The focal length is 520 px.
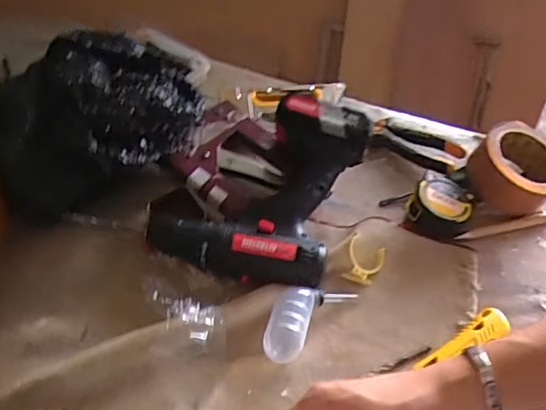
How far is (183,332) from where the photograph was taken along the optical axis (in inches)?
18.01

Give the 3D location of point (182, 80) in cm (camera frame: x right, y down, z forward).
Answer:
(-11.8, -16.1, 67.2)

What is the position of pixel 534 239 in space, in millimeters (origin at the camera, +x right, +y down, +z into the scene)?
(299, 40, 594)

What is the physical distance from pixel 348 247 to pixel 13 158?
37.9 cm

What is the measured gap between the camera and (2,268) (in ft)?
1.734

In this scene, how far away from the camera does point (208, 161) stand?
1.960 ft

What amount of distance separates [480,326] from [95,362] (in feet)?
1.184

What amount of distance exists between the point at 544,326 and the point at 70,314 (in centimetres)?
40.7

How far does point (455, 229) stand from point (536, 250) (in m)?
0.094

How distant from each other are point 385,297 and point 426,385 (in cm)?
18.9

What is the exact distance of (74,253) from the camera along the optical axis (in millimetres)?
535

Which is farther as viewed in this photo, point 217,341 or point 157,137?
point 157,137

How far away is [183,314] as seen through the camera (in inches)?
18.24

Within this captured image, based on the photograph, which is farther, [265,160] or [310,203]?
[265,160]

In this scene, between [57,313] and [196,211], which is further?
[196,211]

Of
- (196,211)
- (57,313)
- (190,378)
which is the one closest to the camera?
(190,378)

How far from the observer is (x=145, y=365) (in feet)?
1.486

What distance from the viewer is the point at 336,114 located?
1.823 feet

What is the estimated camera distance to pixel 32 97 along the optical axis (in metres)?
0.562

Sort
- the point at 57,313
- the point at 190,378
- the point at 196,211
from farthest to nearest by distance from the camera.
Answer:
1. the point at 196,211
2. the point at 57,313
3. the point at 190,378

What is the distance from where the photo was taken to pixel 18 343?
0.480m

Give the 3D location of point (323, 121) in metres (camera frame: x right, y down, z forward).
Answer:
(0.054, -0.090, 0.560)

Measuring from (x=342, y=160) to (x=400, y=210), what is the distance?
3.81 inches
